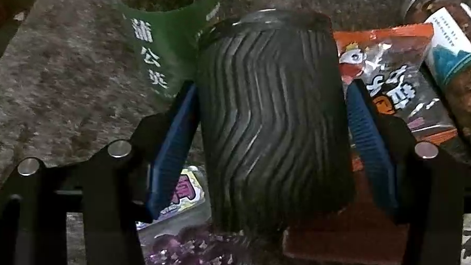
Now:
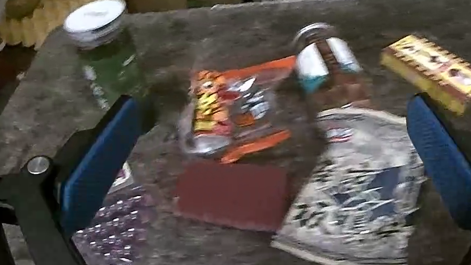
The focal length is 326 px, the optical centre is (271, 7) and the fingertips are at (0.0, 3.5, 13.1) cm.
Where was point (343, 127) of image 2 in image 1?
out of view
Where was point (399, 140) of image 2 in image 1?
out of view
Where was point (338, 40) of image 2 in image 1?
[467, 8]
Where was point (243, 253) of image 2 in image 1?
out of view
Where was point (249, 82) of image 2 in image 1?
[376, 53]
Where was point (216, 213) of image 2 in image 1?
[347, 248]
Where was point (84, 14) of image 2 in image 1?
out of view
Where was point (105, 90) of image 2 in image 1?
[162, 56]
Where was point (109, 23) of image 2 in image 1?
out of view
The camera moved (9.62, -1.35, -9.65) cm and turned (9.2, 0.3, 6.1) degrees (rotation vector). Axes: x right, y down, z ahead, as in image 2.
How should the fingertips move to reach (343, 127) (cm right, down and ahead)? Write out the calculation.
Match in image 1: out of view, so can't triangulate
Depth by eye: about 22.3 cm
Right of the camera: about 5.2 cm
Down from the camera: about 8.8 cm
From the fingertips = (right, down, depth) - fingertips = (5.2, 8.8, 22.3) - (0.0, 3.5, 13.1) = (5.2, 5.3, 9.2) cm
Between the fingers? no
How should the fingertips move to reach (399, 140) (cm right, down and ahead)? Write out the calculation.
Match in image 1: out of view, so can't triangulate
Depth by eye: about 21.1 cm
Right of the camera: about 9.4 cm
Down from the camera: about 9.8 cm
From the fingertips = (right, down, depth) - fingertips = (9.4, 9.8, 21.1) - (0.0, 3.5, 13.1) = (9.4, 6.3, 8.0) cm
Between the fingers? no
